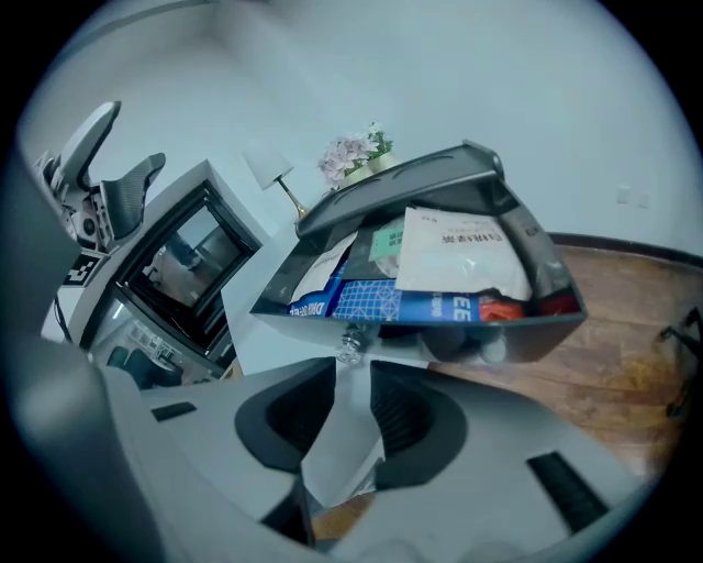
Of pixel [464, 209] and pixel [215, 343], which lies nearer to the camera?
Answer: pixel [464, 209]
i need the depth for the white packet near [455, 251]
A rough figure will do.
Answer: 100 mm
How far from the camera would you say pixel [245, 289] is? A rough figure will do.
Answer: 433 mm
